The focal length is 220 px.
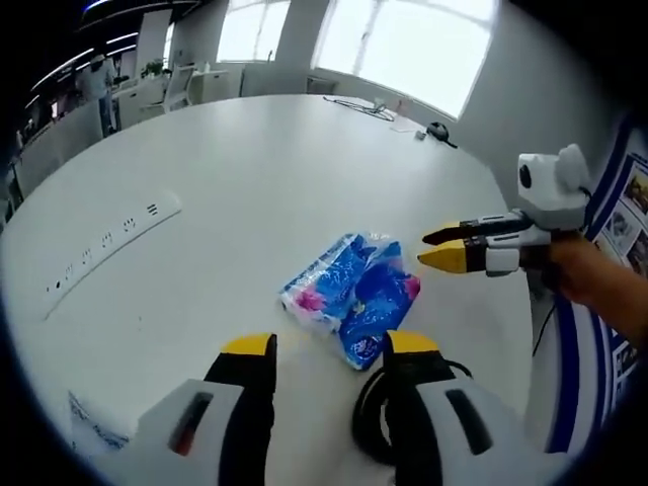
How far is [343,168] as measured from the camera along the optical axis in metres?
0.41

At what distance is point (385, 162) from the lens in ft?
1.63

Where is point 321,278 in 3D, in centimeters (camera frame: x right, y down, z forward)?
(-0.8, 3.8, 21.3)

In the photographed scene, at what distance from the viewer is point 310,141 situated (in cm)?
47.4

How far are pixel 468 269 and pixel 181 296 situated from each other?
262mm

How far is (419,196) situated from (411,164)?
18.6cm

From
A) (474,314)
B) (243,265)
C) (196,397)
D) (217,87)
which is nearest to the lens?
(196,397)

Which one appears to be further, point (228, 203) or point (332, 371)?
point (228, 203)

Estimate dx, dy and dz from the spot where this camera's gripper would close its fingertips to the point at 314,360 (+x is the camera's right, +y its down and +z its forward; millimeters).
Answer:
(-11, 51, 36)

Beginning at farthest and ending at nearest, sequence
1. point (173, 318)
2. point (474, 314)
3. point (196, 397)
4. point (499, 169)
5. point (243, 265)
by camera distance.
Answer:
point (499, 169) → point (474, 314) → point (243, 265) → point (173, 318) → point (196, 397)

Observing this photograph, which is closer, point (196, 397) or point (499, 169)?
point (196, 397)

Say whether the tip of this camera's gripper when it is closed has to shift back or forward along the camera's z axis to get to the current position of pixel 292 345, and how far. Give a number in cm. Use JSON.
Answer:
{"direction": "forward", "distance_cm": 4.1}

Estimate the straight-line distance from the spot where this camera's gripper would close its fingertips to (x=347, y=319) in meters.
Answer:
0.06

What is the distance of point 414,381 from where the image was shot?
2.58 inches

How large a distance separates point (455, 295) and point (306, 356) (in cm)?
21.2

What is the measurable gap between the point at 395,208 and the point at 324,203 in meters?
0.13

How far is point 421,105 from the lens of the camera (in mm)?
1579

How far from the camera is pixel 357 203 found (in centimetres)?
33.5

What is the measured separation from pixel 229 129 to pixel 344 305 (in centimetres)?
51.1

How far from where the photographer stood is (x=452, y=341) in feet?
0.65

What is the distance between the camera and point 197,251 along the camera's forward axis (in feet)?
0.66

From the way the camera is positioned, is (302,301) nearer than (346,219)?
Yes

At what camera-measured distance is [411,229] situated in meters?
0.32

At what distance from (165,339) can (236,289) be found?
8.8cm

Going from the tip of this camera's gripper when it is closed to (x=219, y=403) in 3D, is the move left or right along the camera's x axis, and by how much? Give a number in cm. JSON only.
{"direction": "left", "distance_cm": 3.3}

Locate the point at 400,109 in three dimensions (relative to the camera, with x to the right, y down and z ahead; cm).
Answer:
(49.3, -91.5, 123.1)

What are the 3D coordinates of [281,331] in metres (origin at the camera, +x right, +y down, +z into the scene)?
(-0.042, 0.079, 0.172)
